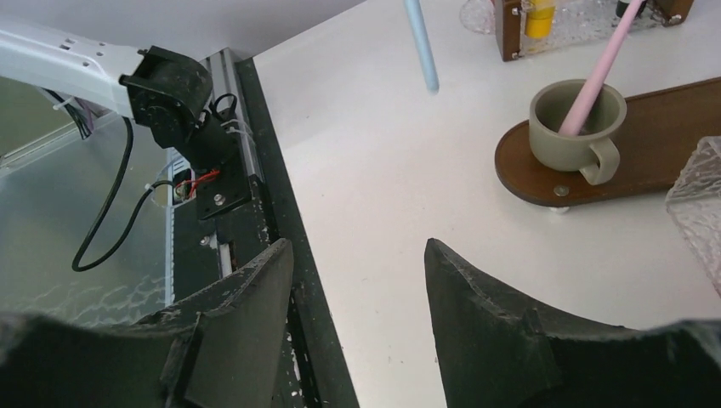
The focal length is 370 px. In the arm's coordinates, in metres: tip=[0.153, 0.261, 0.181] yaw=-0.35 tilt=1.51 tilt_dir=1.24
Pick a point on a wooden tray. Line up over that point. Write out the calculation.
Wooden tray: at (674, 115)
Spot straight below the gripper: (433, 349)
Gap right in the picture ≈ 0.232 m
Gap up in the picture ≈ 0.170 m
Picture right, in the arm's axes = (cos(yaw), sin(yaw)) = (cos(-0.35), sin(-0.35)) = (0.939, -0.343)
Picture up, in the arm's axes = (-sin(yaw), cos(yaw)) = (0.343, 0.939)
Move = gap right * picture right + gap up * picture up = 0.232 * (0.939, -0.343) + 0.170 * (0.343, 0.939) = (0.276, 0.080) m
Goal = tip + move = (0.153, 0.261) + (0.276, 0.080) = (0.429, 0.341) m
Distance to move = sqrt(0.276^2 + 0.080^2) = 0.287 m
Lined up to begin with (within 0.02 m)? 0.287 >= 0.02, so no
